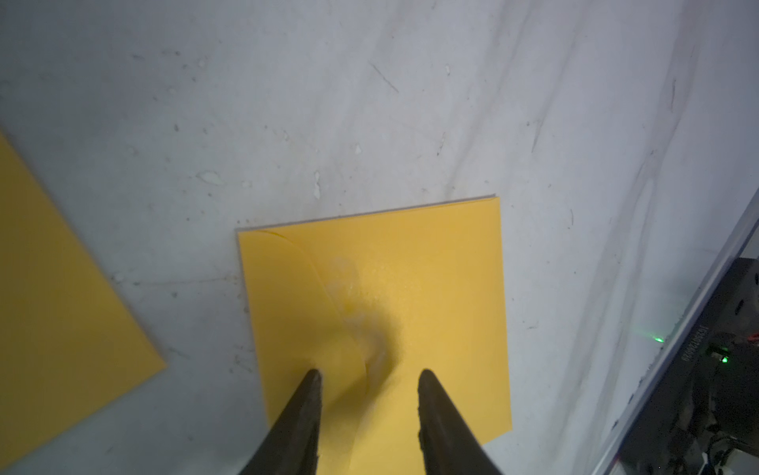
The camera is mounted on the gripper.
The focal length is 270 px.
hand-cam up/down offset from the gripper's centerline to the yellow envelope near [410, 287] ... Up: 1.9 centimeters
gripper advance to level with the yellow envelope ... 2.7 centimeters
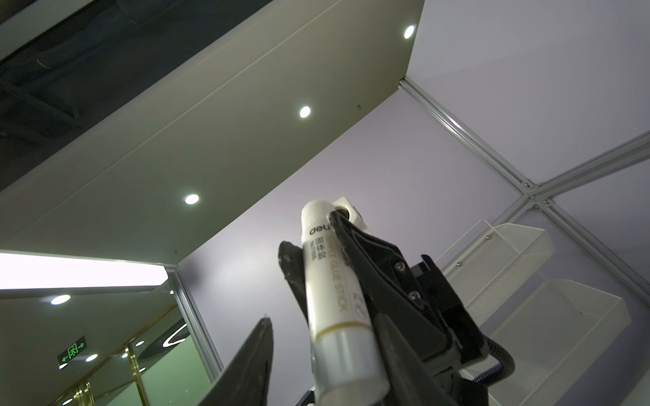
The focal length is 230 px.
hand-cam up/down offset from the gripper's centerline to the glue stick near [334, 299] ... Up: 1.6 centimeters
